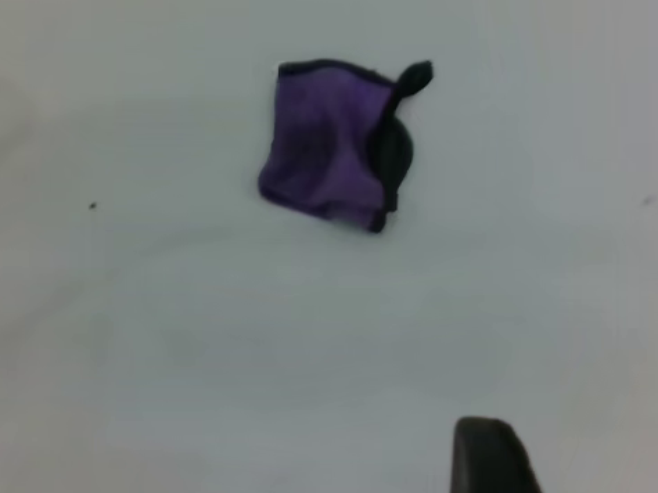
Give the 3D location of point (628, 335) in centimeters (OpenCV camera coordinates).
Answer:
(17.8, 5.3, 51.7)

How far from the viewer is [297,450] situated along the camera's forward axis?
0.478 m

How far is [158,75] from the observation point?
634mm

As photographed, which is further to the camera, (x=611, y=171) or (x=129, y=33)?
(x=129, y=33)

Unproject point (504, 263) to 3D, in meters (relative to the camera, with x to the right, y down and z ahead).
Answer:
(0.112, 0.011, 0.544)

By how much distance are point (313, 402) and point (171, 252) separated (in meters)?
0.141

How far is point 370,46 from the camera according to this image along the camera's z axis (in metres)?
0.648

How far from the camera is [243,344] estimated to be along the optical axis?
51.4 cm

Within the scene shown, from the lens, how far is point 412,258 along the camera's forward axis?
54.6 cm

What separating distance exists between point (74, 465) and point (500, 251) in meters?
0.292

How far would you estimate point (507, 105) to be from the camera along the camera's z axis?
614mm

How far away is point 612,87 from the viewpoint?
2.039 ft

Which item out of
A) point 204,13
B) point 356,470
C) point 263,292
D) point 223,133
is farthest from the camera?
point 204,13

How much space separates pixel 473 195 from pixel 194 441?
24.4cm

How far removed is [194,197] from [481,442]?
0.476 metres

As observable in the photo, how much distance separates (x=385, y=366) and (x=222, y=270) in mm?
123

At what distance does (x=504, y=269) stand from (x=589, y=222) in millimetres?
68

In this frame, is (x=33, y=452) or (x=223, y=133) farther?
(x=223, y=133)

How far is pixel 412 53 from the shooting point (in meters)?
0.643

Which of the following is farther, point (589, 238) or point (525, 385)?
point (589, 238)

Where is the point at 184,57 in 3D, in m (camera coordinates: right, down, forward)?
(-0.111, -0.146, 0.644)

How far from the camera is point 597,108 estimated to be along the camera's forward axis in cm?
61.1

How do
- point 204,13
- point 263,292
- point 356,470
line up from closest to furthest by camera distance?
point 356,470, point 263,292, point 204,13
